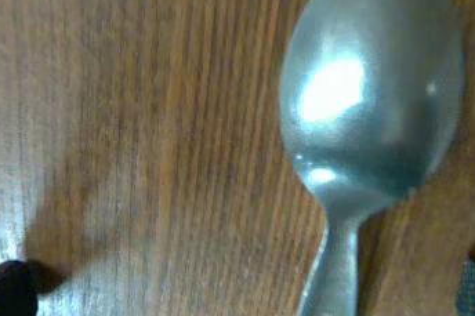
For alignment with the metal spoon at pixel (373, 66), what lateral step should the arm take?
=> The sideways correction needed to align the end effector with the metal spoon at pixel (373, 66) is 22 mm to the right.
